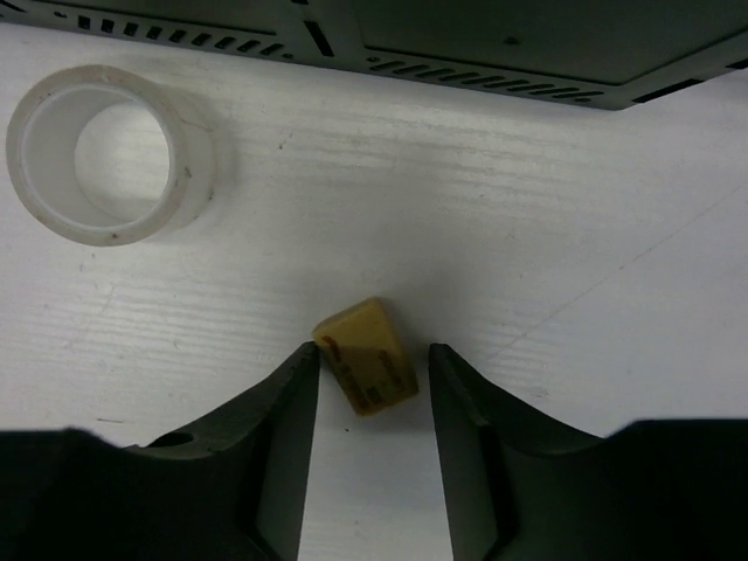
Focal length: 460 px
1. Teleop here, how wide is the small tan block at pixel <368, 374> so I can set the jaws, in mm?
About 23 mm.
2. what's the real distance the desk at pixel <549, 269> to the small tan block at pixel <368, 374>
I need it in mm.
Best guess: 65 mm.
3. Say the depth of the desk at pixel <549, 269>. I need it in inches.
Close to 5.7 in.
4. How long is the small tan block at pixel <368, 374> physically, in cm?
Somewhere around 3.3 cm.
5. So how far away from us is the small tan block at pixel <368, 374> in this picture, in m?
Approximately 0.141 m.
